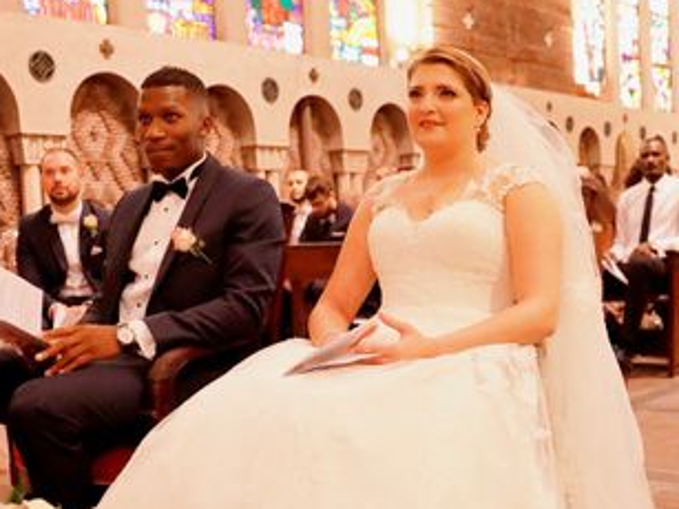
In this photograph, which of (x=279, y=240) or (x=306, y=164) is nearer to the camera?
(x=279, y=240)

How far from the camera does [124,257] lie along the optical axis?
3418 millimetres

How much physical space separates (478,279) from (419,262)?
0.15 metres

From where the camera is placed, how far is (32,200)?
763cm

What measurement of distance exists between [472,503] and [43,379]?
1408mm

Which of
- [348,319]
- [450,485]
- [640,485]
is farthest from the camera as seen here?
[348,319]

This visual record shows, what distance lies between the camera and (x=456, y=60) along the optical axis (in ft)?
8.36

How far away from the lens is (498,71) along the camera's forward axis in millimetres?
10984

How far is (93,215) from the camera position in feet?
14.7

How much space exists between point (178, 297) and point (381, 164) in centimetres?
701

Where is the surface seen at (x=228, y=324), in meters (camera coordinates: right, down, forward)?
(-0.31, 0.20, 3.08)

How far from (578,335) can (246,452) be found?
0.91 meters

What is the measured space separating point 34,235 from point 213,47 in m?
4.48

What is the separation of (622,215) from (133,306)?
4.77 meters

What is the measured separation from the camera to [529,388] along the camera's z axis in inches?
89.6

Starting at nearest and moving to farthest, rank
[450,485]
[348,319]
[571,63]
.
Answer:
[450,485]
[348,319]
[571,63]

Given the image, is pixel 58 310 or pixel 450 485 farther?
pixel 58 310

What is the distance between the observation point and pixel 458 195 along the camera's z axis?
2592mm

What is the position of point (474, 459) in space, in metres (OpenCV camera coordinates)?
(0.26, 0.39, 2.05)

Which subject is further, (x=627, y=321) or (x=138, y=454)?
(x=627, y=321)

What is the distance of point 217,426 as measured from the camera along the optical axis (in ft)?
6.99

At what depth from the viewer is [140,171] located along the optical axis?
8.40 meters

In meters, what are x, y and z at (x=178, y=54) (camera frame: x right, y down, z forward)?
(-1.17, -1.46, 8.28)
